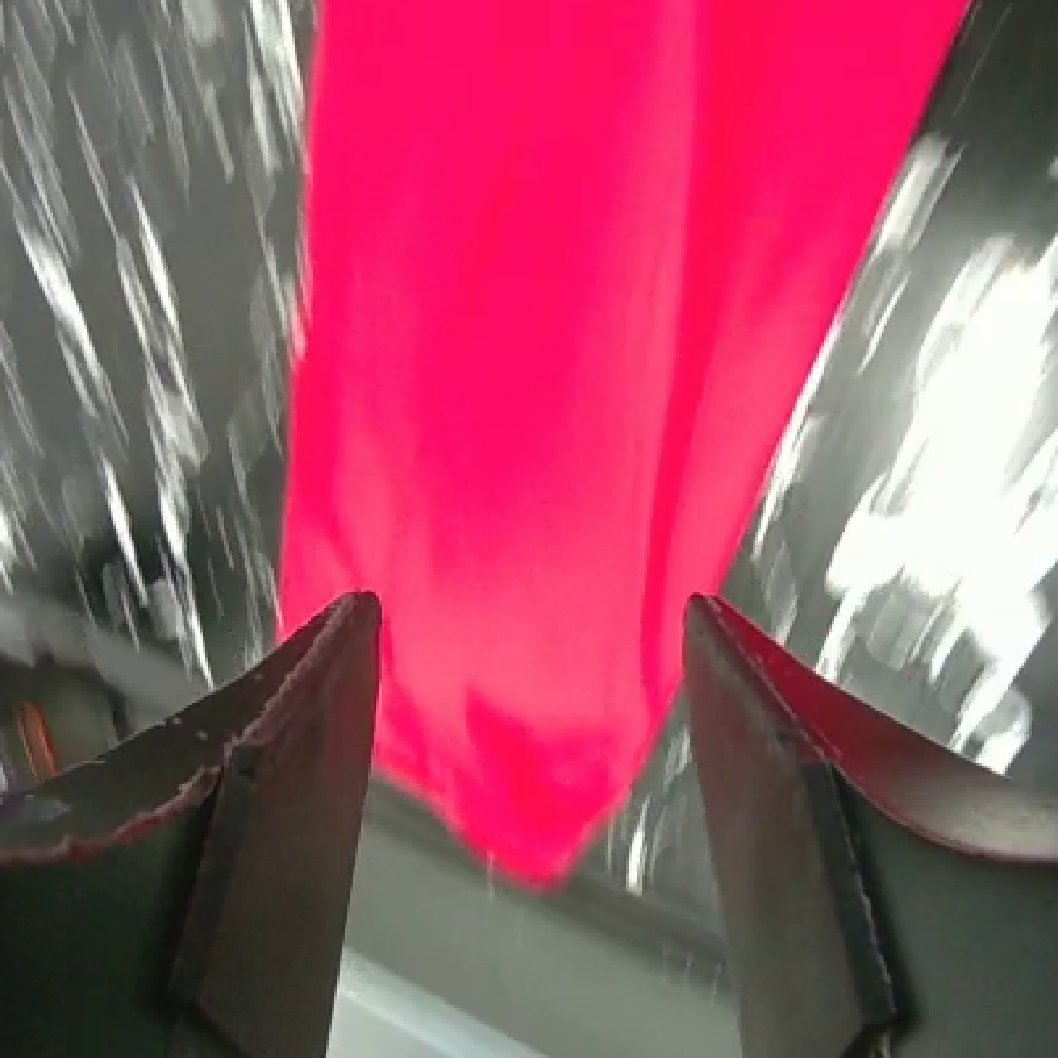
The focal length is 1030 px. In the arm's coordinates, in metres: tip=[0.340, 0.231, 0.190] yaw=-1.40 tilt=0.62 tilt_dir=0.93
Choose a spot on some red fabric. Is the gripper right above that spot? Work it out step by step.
Red fabric: pixel (625, 75)
Going straight down, the gripper lands at: (808, 305)
Gap right in the image ≈ -0.054 m
Gap up in the image ≈ 0.061 m
Image right, in the arm's axes = (cos(yaw), sin(yaw)) = (cos(-1.40), sin(-1.40)) = (0.170, -0.985)
Image up, in the arm's axes = (-sin(yaw), cos(yaw)) = (0.985, 0.170)
Move = gap right * image right + gap up * image up = -0.054 * (0.170, -0.985) + 0.061 * (0.985, 0.170) = (0.051, 0.064) m
Goal = tip + move = (0.340, 0.231) + (0.051, 0.064) = (0.391, 0.295) m
Length of the move = sqrt(0.051^2 + 0.064^2) = 0.082 m
Lined up (within 0.02 m)? 0.082 >= 0.02, so no
